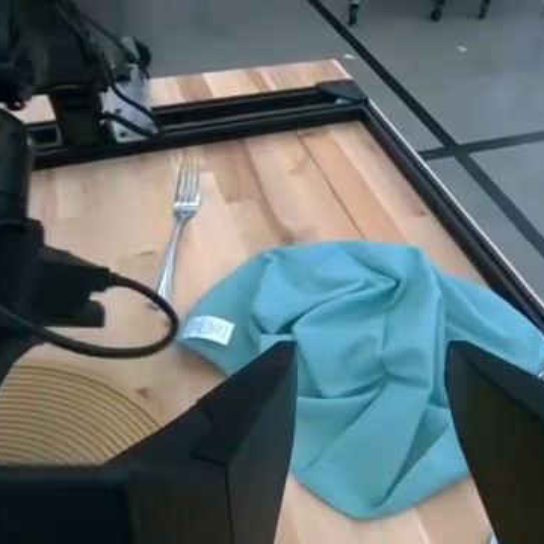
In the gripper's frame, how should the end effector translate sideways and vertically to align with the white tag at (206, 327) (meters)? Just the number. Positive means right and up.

(-0.111, -0.129)

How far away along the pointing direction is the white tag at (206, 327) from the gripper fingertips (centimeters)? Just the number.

27.5

